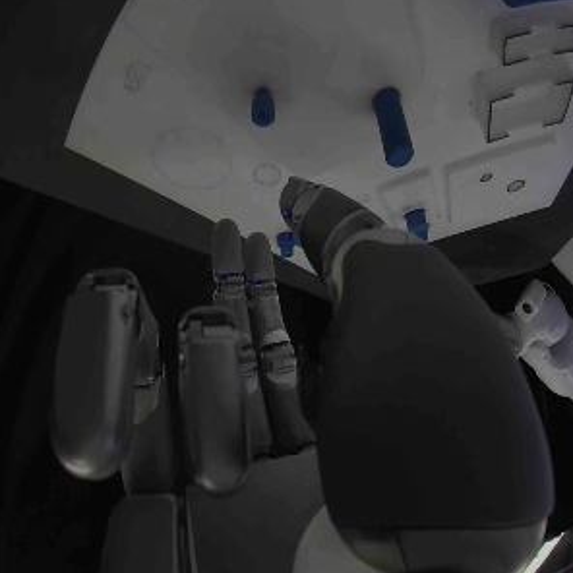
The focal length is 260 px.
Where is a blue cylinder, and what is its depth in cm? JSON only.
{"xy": [393, 134], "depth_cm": 12.8}
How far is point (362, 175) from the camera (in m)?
0.226
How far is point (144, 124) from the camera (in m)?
0.139
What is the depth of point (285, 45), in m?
0.105
